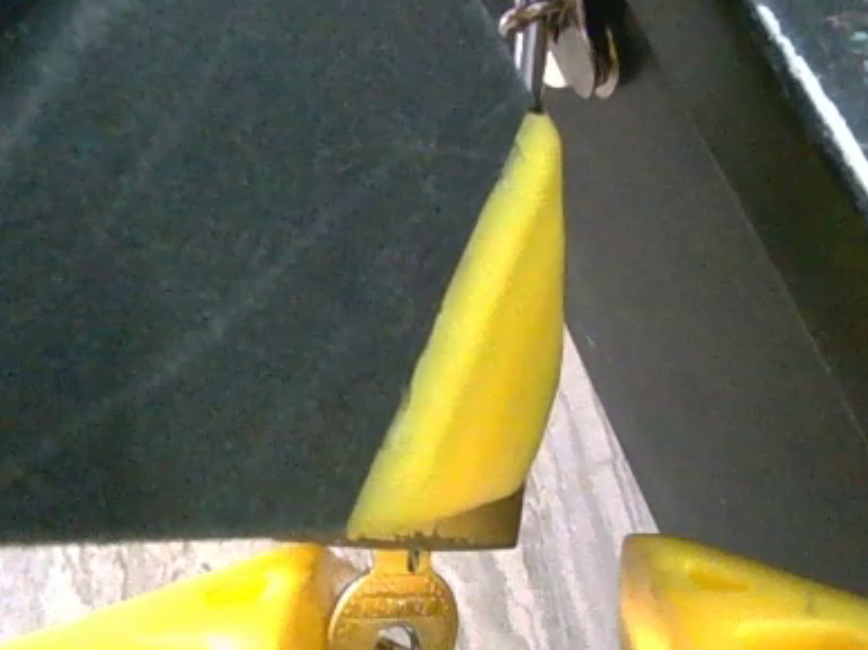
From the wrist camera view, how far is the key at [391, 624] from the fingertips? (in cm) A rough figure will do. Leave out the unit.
1
